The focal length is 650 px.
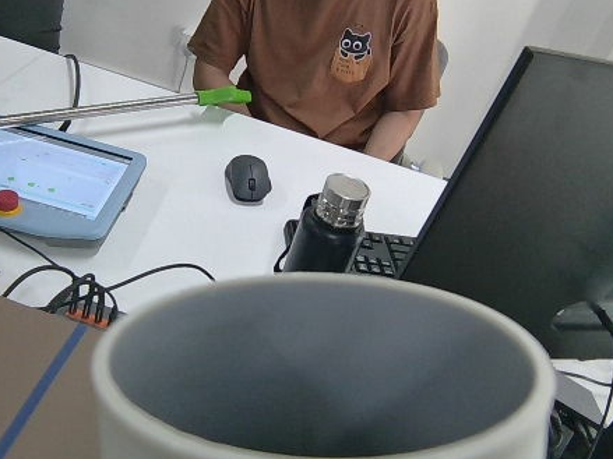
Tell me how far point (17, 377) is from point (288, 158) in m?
0.696

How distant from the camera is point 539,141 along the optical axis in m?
0.488

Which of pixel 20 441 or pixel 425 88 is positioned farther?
pixel 425 88

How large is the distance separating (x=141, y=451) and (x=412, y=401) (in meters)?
0.072

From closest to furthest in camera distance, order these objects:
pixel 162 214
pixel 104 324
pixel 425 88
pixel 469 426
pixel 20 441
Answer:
pixel 469 426 < pixel 20 441 < pixel 104 324 < pixel 162 214 < pixel 425 88

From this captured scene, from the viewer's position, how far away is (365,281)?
153 millimetres

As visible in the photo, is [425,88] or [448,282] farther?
[425,88]

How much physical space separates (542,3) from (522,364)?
7.717 ft

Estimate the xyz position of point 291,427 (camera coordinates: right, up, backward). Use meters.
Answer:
(-0.004, -0.049, -0.164)

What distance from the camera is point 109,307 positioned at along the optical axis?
0.700 metres

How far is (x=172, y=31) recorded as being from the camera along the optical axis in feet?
7.980

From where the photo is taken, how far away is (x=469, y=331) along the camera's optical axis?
0.140 meters

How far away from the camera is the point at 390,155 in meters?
1.453

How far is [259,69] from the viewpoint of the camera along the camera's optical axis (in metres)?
1.408

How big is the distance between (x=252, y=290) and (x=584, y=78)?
15.23 inches

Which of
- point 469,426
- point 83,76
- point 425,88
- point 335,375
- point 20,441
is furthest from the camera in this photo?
point 425,88

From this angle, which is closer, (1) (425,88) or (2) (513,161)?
(2) (513,161)

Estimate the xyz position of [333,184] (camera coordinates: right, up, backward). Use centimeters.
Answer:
(2.7, 4.6, -67.1)

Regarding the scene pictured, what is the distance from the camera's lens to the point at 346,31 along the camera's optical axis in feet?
4.394

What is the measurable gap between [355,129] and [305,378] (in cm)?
135.7

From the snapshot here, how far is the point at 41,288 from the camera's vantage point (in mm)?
734

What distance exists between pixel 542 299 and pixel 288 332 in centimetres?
51.7

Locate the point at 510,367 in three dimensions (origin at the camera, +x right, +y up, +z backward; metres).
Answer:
(0.039, -0.026, -0.129)
